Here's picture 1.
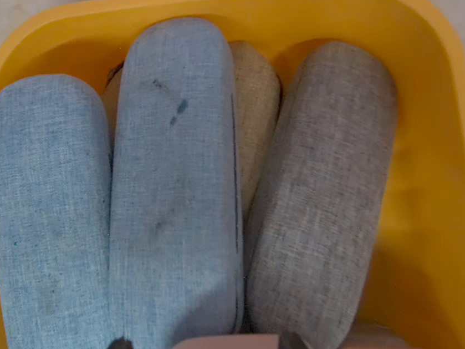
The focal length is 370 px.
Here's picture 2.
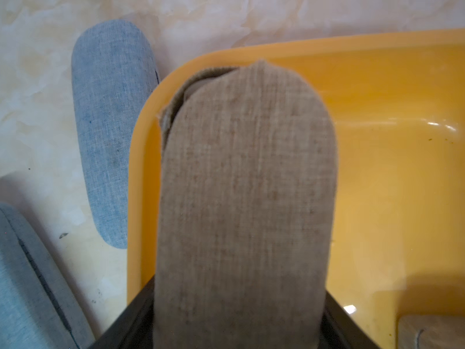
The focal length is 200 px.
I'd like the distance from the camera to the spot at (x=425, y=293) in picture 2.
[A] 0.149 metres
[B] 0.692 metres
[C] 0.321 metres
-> [A] 0.149 metres
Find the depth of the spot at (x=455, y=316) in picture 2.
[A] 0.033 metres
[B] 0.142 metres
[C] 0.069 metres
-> [B] 0.142 metres
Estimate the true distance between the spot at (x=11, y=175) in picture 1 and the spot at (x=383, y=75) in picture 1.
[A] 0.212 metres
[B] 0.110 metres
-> [A] 0.212 metres
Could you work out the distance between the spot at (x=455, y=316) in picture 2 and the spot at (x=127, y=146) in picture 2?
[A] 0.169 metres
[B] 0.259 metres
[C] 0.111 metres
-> [B] 0.259 metres
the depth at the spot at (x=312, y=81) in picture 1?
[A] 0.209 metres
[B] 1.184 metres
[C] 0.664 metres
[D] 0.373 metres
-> [A] 0.209 metres
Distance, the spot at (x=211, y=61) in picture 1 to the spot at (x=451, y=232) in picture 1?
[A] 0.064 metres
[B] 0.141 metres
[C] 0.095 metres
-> [B] 0.141 metres
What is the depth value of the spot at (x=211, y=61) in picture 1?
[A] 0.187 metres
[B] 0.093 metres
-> [A] 0.187 metres
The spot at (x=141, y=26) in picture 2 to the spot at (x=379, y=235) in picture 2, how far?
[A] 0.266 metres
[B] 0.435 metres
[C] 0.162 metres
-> [A] 0.266 metres
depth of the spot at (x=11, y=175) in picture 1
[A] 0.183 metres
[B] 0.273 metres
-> [A] 0.183 metres
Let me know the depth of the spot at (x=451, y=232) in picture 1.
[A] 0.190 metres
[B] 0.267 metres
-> [A] 0.190 metres
